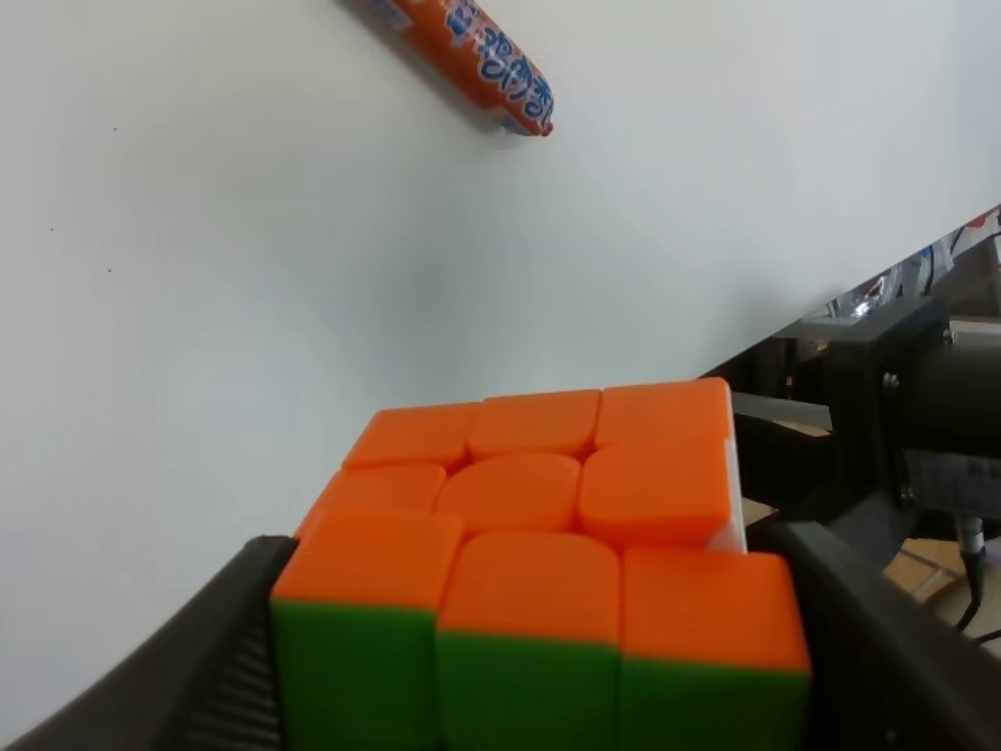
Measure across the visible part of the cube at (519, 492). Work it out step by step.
True size: about 1.7 cm
Endpoints: (439, 497), (577, 489)
Size in the image = sqrt((577 - 439)^2 + (497 - 489)^2) = 138 px
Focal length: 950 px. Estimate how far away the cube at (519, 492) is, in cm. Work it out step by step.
Depth = focal length * true size / size in the image = 950 * 1.7 / 138 = 11.7 cm
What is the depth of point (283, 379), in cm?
37.4
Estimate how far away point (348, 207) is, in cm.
38.4
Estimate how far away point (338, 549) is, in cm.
10.6
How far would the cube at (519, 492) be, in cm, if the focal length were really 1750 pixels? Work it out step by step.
Depth = focal length * true size / size in the image = 1750 * 1.7 / 138 = 21.6 cm
